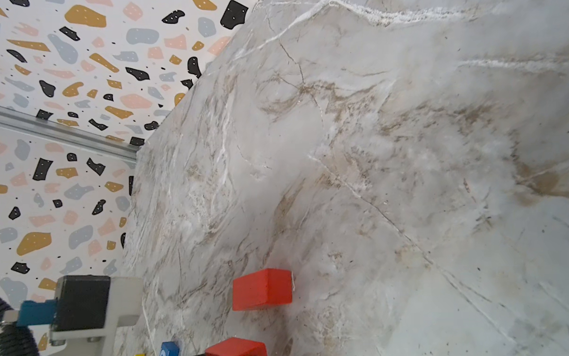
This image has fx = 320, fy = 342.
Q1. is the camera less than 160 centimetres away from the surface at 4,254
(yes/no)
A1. yes

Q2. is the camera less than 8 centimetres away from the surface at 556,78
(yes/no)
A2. no

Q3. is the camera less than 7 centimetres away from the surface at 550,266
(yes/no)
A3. no

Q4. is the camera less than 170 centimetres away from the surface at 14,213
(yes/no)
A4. yes

